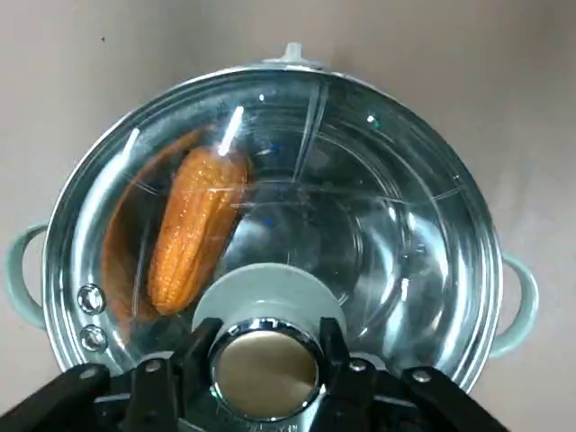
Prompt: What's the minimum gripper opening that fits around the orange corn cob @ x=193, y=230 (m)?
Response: about 0.046 m

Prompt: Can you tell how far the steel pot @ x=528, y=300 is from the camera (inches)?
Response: about 8.5 in

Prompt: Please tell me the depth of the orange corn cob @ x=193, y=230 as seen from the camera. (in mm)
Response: about 228 mm

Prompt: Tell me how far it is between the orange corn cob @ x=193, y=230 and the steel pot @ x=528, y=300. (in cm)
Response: about 21.7 cm

